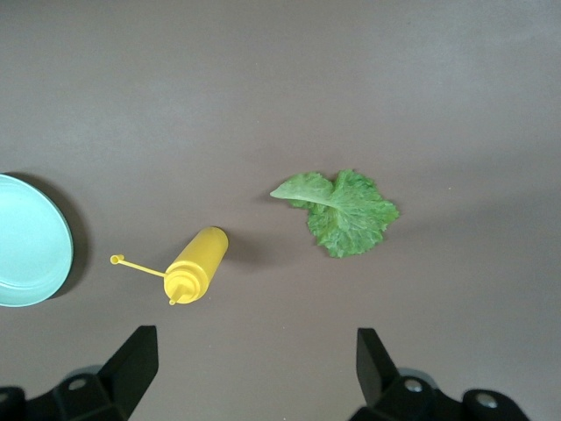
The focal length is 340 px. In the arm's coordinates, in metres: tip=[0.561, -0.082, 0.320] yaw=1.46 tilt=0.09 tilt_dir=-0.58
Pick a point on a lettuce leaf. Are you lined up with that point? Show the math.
Lettuce leaf: at (342, 211)
Where the gripper would land: (281, 209)
Gap right in the picture ≈ 0.081 m
Gap up in the picture ≈ 0.001 m
Picture right, in the arm's axes = (cos(yaw), sin(yaw)) = (cos(1.46), sin(1.46)) = (0.111, 0.994)
Picture up, in the arm's axes = (-sin(yaw), cos(yaw)) = (-0.994, 0.111)
Move = gap right × picture right + gap up × picture up = 0.081 × (0.111, 0.994) + 0.001 × (-0.994, 0.111) = (0.008, 0.081) m
Target = tip + move = (0.561, -0.082) + (0.008, 0.081) = (0.569, -0.001) m
Distance to move = √(0.008² + 0.081²) = 0.081 m
Lined up (within 0.02 m)? 0.081 ≥ 0.02, so no
